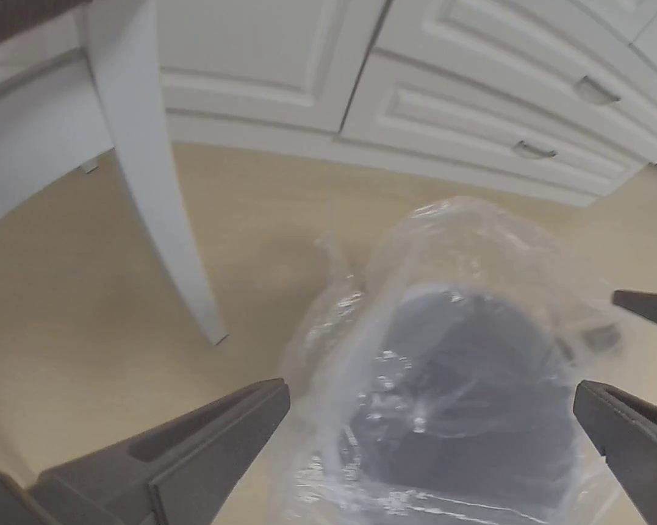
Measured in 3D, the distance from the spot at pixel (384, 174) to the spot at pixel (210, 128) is 34.1 cm.
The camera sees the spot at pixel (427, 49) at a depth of 36.2 cm.
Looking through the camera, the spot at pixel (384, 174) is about 62.7 cm away.
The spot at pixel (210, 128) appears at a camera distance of 53.4 cm.
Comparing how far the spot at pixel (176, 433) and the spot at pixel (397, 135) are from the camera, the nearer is the spot at pixel (176, 433).
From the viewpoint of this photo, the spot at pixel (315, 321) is 45.8 cm away.
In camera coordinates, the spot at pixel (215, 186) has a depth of 53.9 cm.
